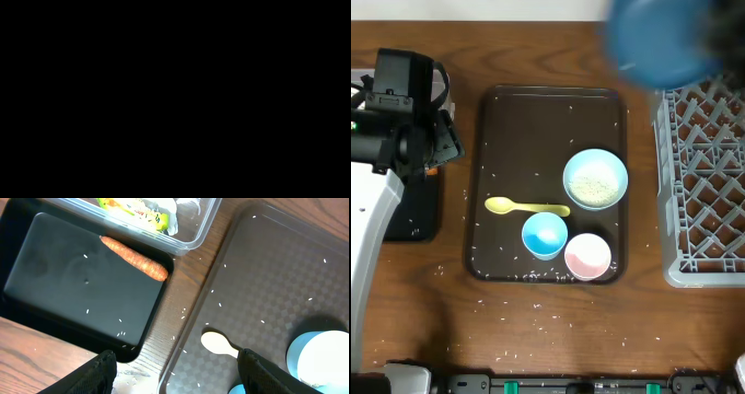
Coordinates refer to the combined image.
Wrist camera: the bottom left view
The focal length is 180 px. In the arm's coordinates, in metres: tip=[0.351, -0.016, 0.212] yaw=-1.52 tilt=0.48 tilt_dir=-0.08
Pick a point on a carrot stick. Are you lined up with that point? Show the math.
Carrot stick: pixel (133, 258)
Going straight down, the gripper lands at: (166, 317)
Gap right in the image ~ -0.056 m
Gap up in the image ~ 0.100 m
Image right, in the arm's axes = (cos(yaw), sin(yaw)) = (cos(-1.52), sin(-1.52)) = (0.051, -0.999)
Image up, in the arm's axes = (-sin(yaw), cos(yaw)) = (0.999, 0.051)
Move = gap right * image right + gap up * image up = -0.056 * (0.051, -0.999) + 0.100 * (0.999, 0.051) = (0.097, 0.061) m
Goal = tip + move = (0.351, -0.016) + (0.097, 0.061) = (0.448, 0.045) m
Length of the move = sqrt(0.097**2 + 0.061**2) = 0.115 m
Lined up (within 0.02 m)? 0.115 >= 0.02, so no
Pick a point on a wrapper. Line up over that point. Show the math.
Wrapper: pixel (131, 212)
Going straight down, the gripper lands at: (166, 317)
Gap right in the image ~ -0.058 m
Gap up in the image ~ 0.166 m
Image right, in the arm's axes = (cos(yaw), sin(yaw)) = (cos(-1.52), sin(-1.52)) = (0.051, -0.999)
Image up, in the arm's axes = (-sin(yaw), cos(yaw)) = (0.999, 0.051)
Move = gap right * image right + gap up * image up = -0.058 * (0.051, -0.999) + 0.166 * (0.999, 0.051) = (0.163, 0.066) m
Goal = tip + move = (0.351, -0.016) + (0.163, 0.066) = (0.514, 0.050) m
Length of the move = sqrt(0.163**2 + 0.066**2) = 0.176 m
Lined up before the move (within 0.02 m)? 0.176 >= 0.02, so no
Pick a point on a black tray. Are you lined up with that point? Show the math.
Black tray: pixel (71, 290)
Going straight down, the gripper lands at: (166, 317)
Gap right in the image ~ -0.167 m
Gap up in the image ~ 0.046 m
Image right, in the arm's axes = (cos(yaw), sin(yaw)) = (cos(-1.52), sin(-1.52)) = (0.051, -0.999)
Image up, in the arm's axes = (-sin(yaw), cos(yaw)) = (0.999, 0.051)
Move = gap right * image right + gap up * image up = -0.167 * (0.051, -0.999) + 0.046 * (0.999, 0.051) = (0.037, 0.169) m
Goal = tip + move = (0.351, -0.016) + (0.037, 0.169) = (0.388, 0.153) m
Length of the move = sqrt(0.037**2 + 0.169**2) = 0.173 m
Lined up (within 0.02 m)? 0.173 >= 0.02, so no
